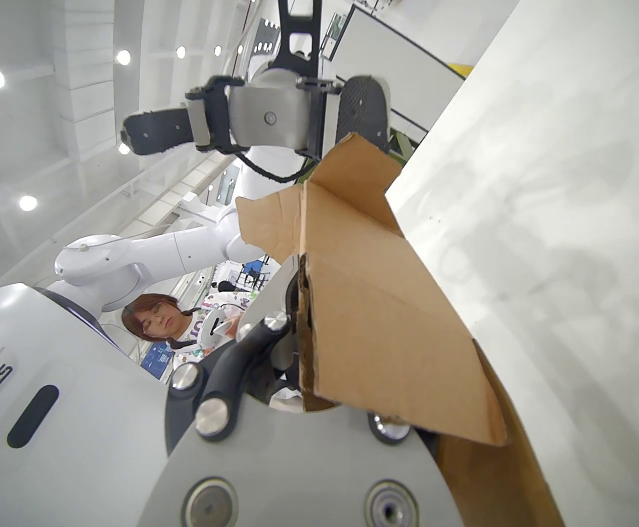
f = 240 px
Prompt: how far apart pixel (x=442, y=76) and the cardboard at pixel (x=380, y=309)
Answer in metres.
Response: roughly 1.448 m

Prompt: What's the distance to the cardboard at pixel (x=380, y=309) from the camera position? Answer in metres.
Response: 0.080 m or so.

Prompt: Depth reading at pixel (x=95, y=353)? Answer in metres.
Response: Around 0.309 m.

